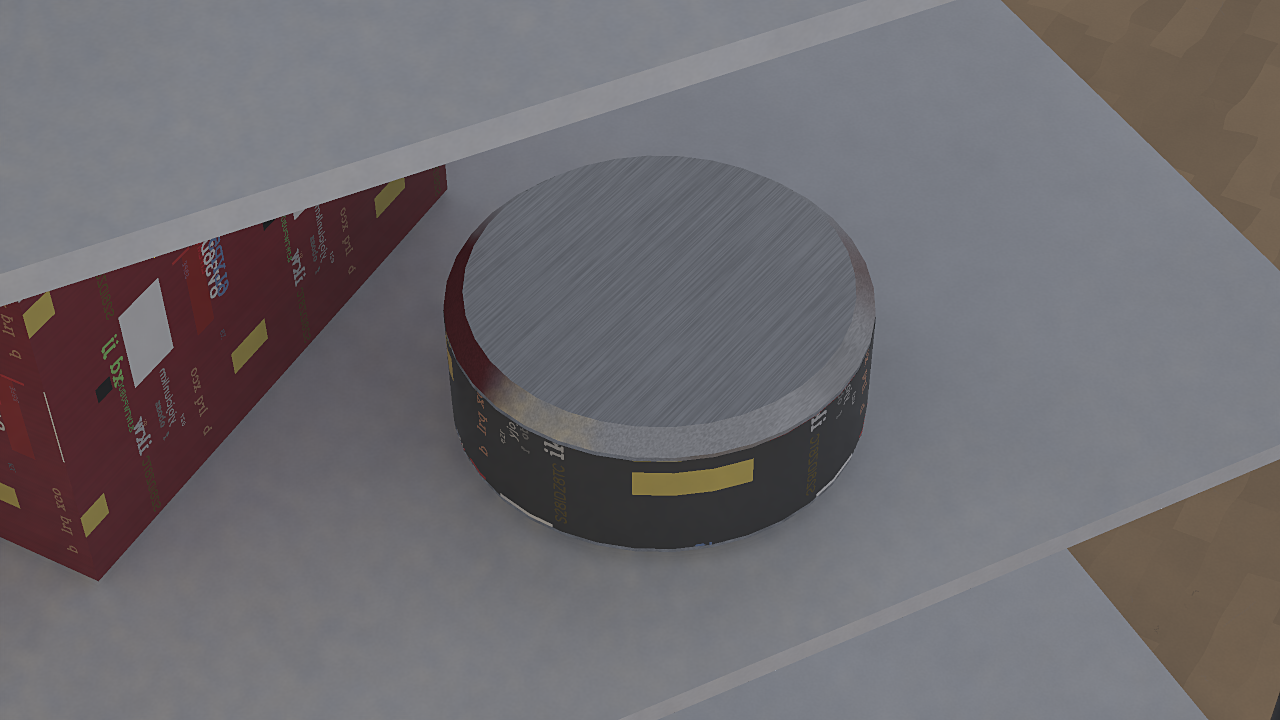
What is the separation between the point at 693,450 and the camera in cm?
40.7

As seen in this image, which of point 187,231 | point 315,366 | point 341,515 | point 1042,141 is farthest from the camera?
point 1042,141

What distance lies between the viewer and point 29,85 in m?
0.299

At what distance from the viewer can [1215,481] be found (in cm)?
44.8

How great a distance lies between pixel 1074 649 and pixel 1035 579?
2.5 centimetres

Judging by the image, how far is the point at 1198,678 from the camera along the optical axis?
1.953 feet

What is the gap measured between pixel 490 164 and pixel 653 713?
15.7cm

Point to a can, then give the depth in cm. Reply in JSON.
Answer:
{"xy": [659, 352], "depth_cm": 42.0}

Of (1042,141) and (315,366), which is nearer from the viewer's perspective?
(315,366)

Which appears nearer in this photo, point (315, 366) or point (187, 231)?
point (187, 231)

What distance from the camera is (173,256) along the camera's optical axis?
0.411 m

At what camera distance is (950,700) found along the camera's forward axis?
1.917 ft

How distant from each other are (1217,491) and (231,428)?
31.5cm

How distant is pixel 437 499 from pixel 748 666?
7.3cm

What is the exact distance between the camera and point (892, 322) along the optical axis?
1.559 ft

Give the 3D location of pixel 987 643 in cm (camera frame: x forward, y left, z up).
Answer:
(59.8, -9.4, -7.7)

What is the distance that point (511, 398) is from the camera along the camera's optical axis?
41.4cm

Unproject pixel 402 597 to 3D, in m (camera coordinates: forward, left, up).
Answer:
(0.423, 0.045, -0.045)
